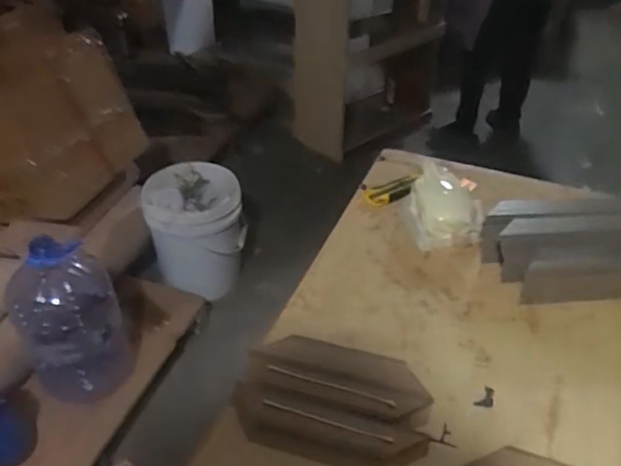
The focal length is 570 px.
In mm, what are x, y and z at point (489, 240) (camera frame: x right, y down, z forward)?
(261, 10, 826)

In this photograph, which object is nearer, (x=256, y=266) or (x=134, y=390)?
(x=134, y=390)

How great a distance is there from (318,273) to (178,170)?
105.8 cm

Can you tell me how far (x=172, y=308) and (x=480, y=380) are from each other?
3.819 ft

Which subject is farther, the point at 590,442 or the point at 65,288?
the point at 65,288

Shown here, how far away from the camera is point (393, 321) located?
760 mm

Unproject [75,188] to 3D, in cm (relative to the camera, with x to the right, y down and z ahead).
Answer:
(-61.6, -11.7, 149.4)

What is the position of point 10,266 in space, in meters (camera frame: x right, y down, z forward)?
(-0.786, 0.088, 1.490)

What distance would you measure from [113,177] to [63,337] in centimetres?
49.1

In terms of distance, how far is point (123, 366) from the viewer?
4.988 ft

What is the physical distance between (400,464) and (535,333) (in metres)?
0.263

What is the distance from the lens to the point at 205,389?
154.8 cm

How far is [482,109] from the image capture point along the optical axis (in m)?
2.639

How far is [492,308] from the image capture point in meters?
0.773

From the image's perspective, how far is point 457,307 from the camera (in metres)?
0.783

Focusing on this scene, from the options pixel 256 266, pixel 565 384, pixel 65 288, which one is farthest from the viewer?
pixel 256 266

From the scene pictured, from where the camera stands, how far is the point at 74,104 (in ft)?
4.941

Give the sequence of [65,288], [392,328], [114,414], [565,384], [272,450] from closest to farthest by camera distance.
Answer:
[272,450] → [565,384] → [392,328] → [65,288] → [114,414]

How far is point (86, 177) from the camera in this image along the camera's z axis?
4.927 feet

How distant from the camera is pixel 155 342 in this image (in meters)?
1.569

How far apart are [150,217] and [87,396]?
51.1cm

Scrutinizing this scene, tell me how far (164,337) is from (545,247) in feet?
3.697

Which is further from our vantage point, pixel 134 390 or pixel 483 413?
pixel 134 390
